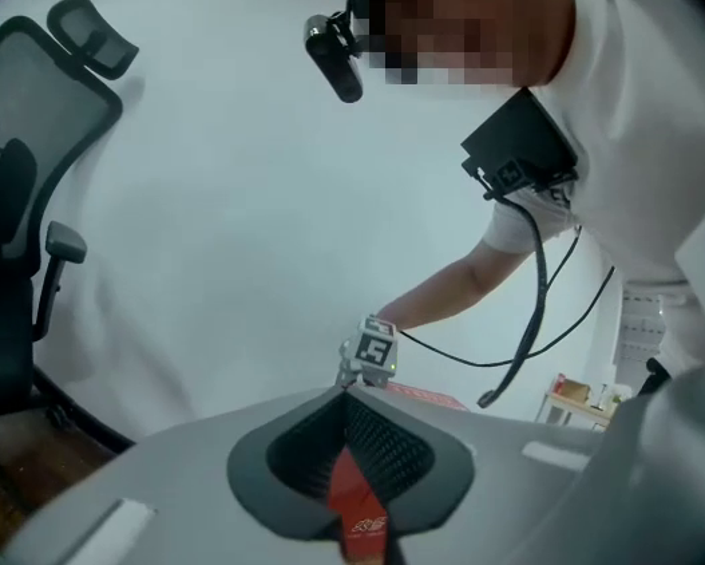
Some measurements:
Please tell me the depth of the surface at (319, 280) as seen from the camera. (Unit: m) Answer: 0.467 m
Please tell me the depth of the surface at (495, 304) as seen from the camera. (Unit: m) Answer: 0.615 m
Please tell me the depth of the surface at (472, 323) as seen from the camera. (Unit: m) Answer: 0.583 m
Please tell me the depth of the surface at (526, 415) as seen from the camera. (Unit: m) Answer: 0.758 m
